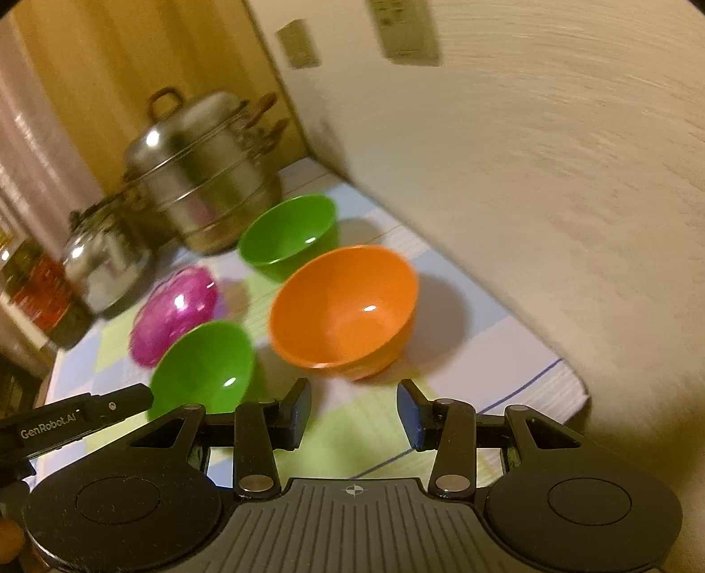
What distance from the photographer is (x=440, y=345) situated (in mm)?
337

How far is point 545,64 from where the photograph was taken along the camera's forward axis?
14.3 cm

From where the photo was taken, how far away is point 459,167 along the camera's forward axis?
0.299 m

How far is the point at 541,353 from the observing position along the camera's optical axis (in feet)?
0.946

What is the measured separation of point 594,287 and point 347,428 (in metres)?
0.254

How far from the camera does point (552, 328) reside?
0.920 ft

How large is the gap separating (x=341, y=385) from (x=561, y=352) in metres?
0.231

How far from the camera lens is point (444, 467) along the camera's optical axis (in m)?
0.060

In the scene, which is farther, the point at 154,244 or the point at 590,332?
the point at 154,244

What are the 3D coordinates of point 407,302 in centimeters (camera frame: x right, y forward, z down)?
(5.3, 31.8, 1.5)

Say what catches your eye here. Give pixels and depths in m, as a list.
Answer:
- orange bowl (343,314): 0.382 m

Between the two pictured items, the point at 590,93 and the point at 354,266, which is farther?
the point at 354,266

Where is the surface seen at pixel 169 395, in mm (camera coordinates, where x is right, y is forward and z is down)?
(-213, 332, 123)

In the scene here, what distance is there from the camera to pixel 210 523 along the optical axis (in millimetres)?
41

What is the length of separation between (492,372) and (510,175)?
7.15 inches

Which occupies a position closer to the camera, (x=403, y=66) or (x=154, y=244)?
(x=403, y=66)

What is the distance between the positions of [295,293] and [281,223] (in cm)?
18.5

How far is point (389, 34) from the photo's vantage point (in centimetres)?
25.0
